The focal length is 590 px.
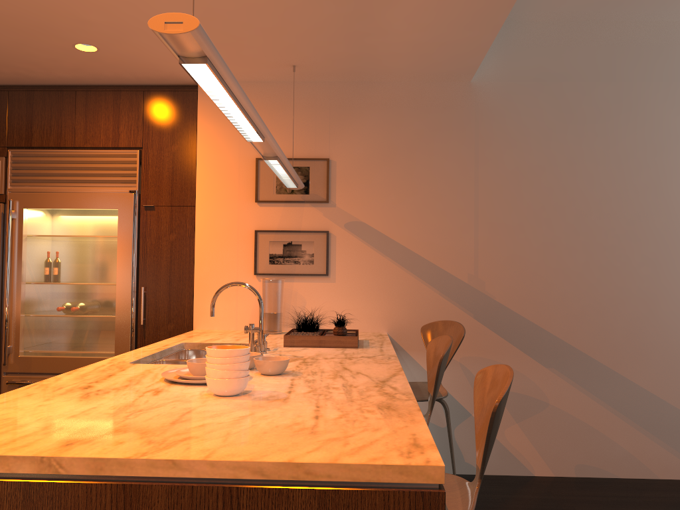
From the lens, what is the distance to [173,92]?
159 inches

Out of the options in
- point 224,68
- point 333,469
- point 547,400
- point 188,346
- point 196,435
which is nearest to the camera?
point 333,469

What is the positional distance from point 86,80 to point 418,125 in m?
2.26

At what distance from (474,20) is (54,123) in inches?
113

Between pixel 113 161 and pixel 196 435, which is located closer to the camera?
pixel 196 435

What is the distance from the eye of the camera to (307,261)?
3.91m

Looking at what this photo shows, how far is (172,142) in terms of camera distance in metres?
4.03

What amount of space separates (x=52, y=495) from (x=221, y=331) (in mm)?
2663

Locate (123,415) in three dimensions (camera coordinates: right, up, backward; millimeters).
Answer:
(-575, -427, -1567)

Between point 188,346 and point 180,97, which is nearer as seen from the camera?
point 188,346

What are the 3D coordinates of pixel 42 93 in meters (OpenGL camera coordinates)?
(-2.05, 1.12, -4.07)

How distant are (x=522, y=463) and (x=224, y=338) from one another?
2092mm

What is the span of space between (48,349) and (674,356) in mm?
4164

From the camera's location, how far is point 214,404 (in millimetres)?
1715

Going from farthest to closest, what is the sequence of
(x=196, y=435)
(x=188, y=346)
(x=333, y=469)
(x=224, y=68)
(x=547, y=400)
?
(x=547, y=400), (x=188, y=346), (x=224, y=68), (x=196, y=435), (x=333, y=469)

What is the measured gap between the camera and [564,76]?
12.8ft

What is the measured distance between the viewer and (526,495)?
3.50m

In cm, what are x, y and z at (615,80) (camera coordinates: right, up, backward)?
(182, 116, -389)

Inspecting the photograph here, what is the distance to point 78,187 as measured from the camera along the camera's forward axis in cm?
405

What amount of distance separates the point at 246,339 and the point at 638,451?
2628 mm

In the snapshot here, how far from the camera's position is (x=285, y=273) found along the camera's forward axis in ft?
12.9

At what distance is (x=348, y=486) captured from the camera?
1.20 m

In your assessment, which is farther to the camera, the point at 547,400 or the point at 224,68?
the point at 547,400
